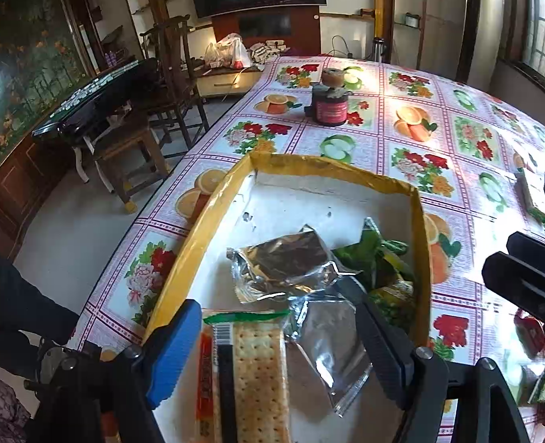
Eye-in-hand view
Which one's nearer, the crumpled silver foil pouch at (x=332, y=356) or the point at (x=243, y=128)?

The crumpled silver foil pouch at (x=332, y=356).

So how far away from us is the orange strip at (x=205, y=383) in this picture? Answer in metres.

About 0.138 m.

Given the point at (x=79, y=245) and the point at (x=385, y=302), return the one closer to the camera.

The point at (x=385, y=302).

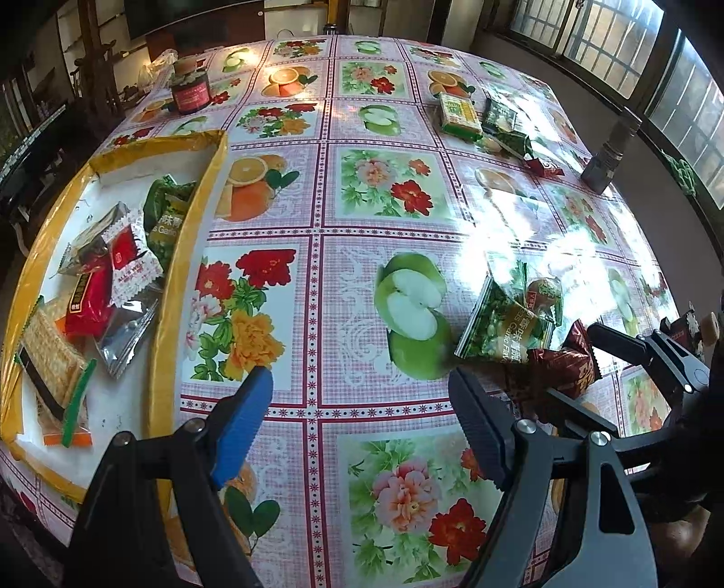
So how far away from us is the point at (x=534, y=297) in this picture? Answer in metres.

About 0.166 m.

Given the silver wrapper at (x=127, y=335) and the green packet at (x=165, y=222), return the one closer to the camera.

The silver wrapper.

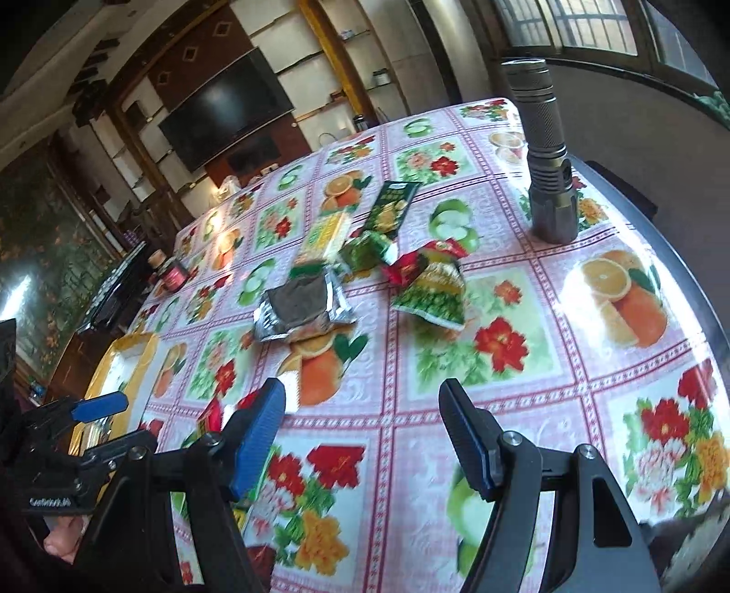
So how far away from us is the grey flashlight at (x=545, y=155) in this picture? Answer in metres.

About 0.149 m.

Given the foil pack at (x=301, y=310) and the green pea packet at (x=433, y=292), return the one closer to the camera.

The green pea packet.

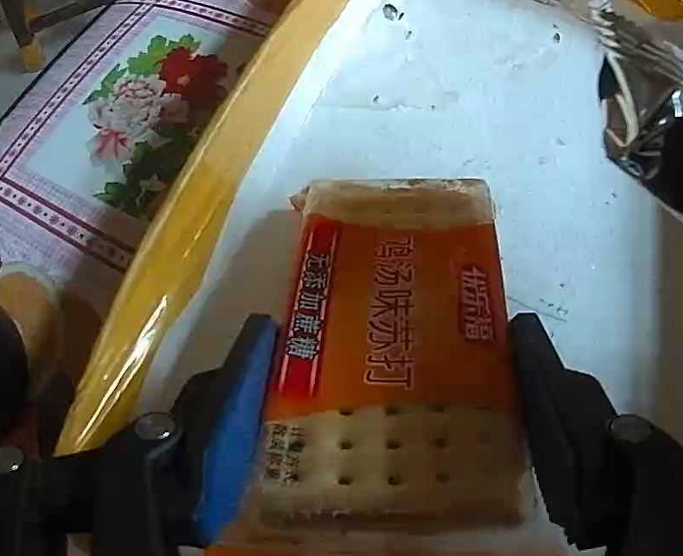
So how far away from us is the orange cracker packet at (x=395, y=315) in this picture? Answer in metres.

About 0.120 m.

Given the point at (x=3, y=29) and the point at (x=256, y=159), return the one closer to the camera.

The point at (x=256, y=159).

